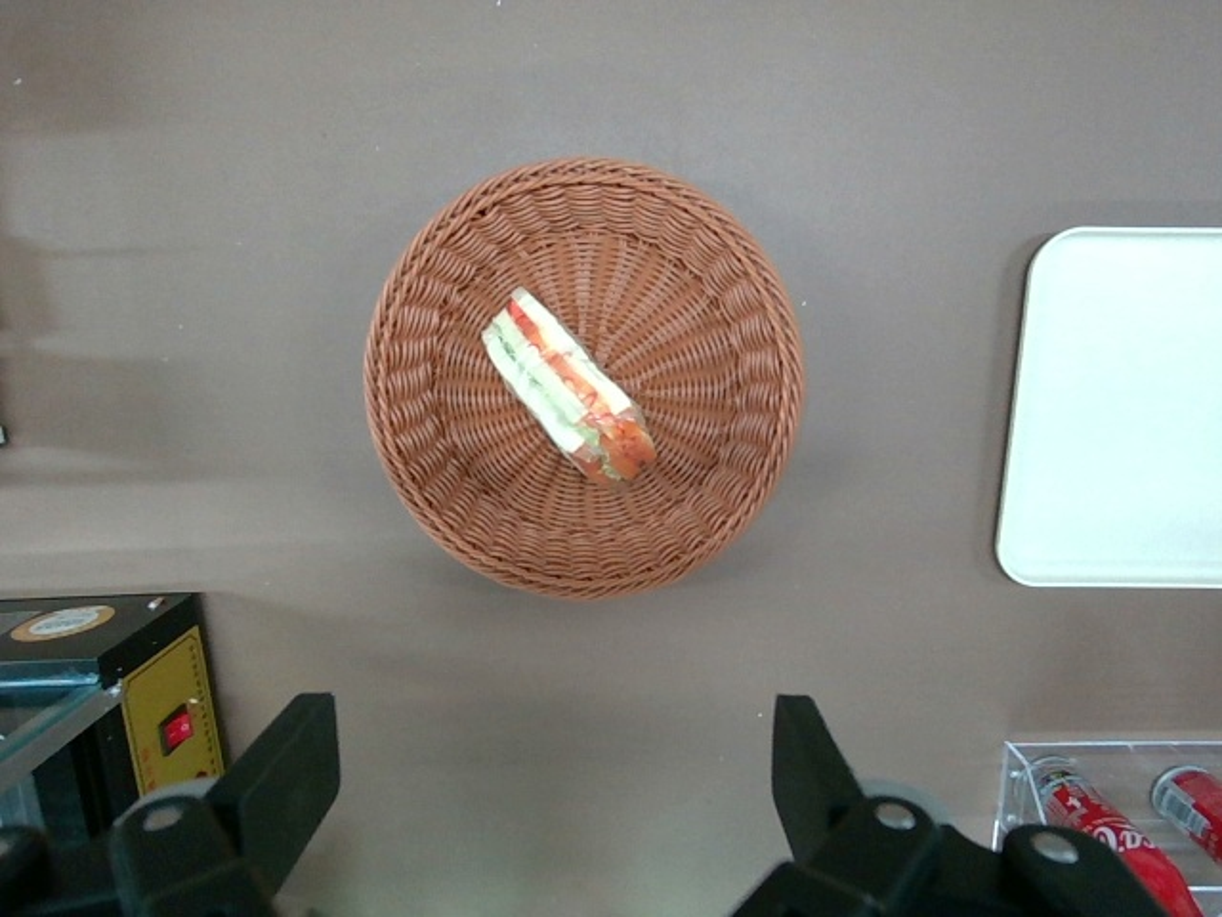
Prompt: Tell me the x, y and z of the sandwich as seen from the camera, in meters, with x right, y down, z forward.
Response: (-0.030, -0.050, 0.441)

